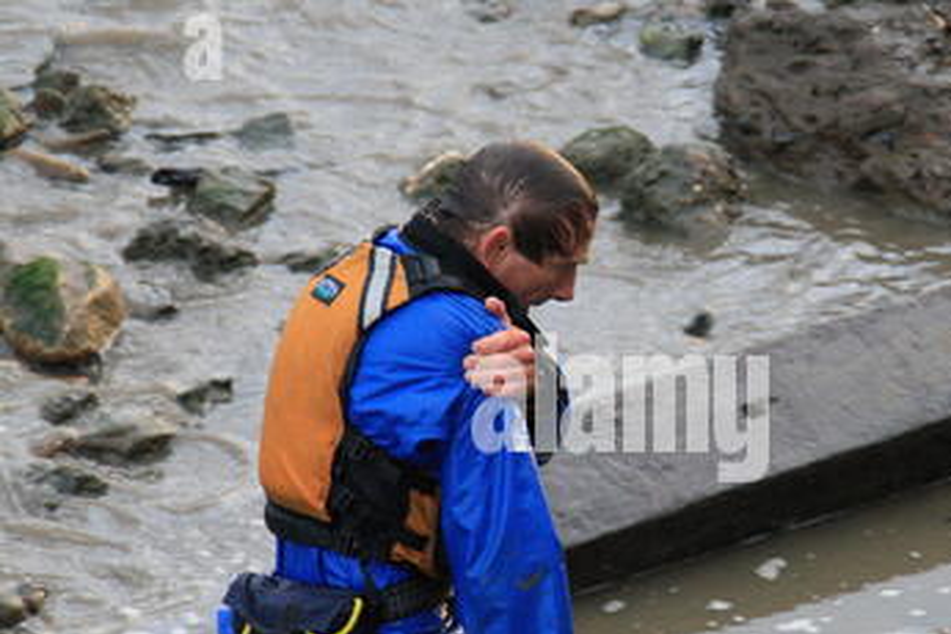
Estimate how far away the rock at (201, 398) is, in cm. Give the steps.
Opposite edges: (178, 405), (234, 380)
Physical size ≈ 21.6 cm
Size in pixels = sqrt((234 - 178)^2 + (405 - 380)^2) = 61 px
Focal length ≈ 4360 px
Distance = focal length * physical size / size in pixels = 4360 * 21.6 / 61 = 1543.9 cm
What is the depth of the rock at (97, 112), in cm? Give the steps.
Opposite edges: (63, 108), (134, 108)
Physical size ≈ 31.6 cm
Size in pixels = 134 - 63 = 71 px
Distance = focal length * physical size / size in pixels = 4360 * 31.6 / 71 = 1940.5 cm
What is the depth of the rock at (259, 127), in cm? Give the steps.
Opposite edges: (231, 132), (294, 129)
Physical size ≈ 28.7 cm
Size in pixels = sqrt((294 - 231)^2 + (132 - 129)^2) = 63 px
Distance = focal length * physical size / size in pixels = 4360 * 28.7 / 63 = 1986.2 cm
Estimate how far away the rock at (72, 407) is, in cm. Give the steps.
Opposite edges: (41, 418), (95, 392)
Physical size ≈ 20.4 cm
Size in pixels = sqrt((95 - 41)^2 + (418 - 392)^2) = 60 px
Distance = focal length * physical size / size in pixels = 4360 * 20.4 / 60 = 1482.4 cm
